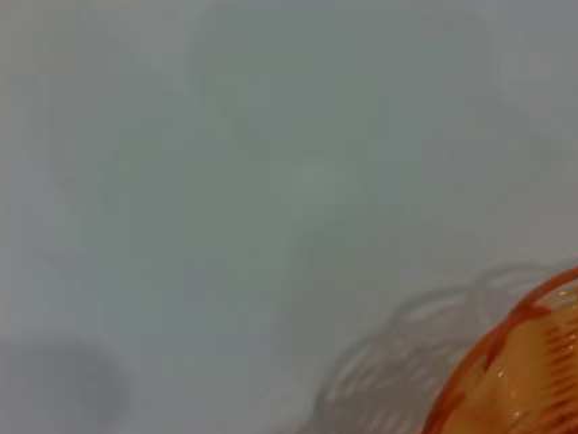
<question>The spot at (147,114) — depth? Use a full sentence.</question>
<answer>From the viewpoint of this photo, the spot at (147,114) is 24.3 cm away.</answer>
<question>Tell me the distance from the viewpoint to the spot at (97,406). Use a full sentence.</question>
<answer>The distance between the lens and the spot at (97,406) is 20.5 cm.</answer>
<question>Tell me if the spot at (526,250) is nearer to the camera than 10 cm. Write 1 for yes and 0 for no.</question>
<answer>0</answer>
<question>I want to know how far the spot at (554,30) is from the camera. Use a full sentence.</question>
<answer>Along the camera's viewing axis, the spot at (554,30) is 30.5 cm out.</answer>
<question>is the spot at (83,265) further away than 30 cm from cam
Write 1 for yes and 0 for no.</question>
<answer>0</answer>
